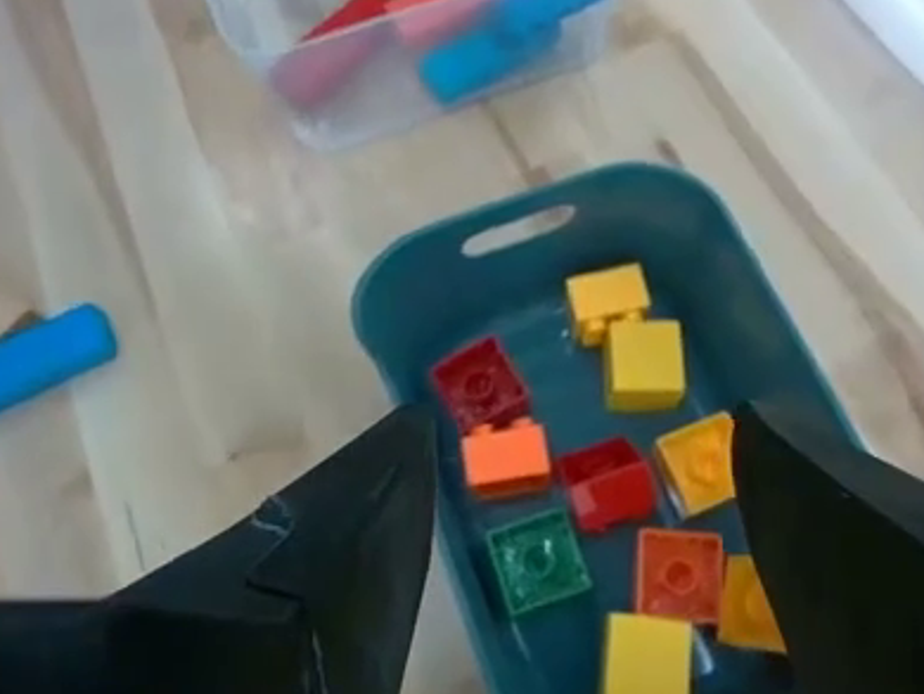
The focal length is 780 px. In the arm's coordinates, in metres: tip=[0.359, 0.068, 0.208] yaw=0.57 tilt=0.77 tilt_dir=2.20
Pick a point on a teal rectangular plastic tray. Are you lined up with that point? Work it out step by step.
Teal rectangular plastic tray: pixel (396, 297)
Going straight down, the gripper lands at: (582, 569)
Gap right in the picture ≈ -0.069 m
Gap up in the picture ≈ 0.094 m
Picture right, in the arm's axes = (cos(yaw), sin(yaw)) = (cos(0.57), sin(0.57)) = (0.842, 0.540)
Picture up, in the arm's axes = (-sin(yaw), cos(yaw)) = (-0.540, 0.842)
Move = gap right * picture right + gap up * picture up = -0.069 * (0.842, 0.540) + 0.094 * (-0.540, 0.842) = (-0.109, 0.042) m
Target = tip + move = (0.359, 0.068) + (-0.109, 0.042) = (0.250, 0.110) m
Length of the move = sqrt((-0.109)^2 + 0.042^2) = 0.117 m
Lined up (within 0.02 m)? 0.117 >= 0.02, so no
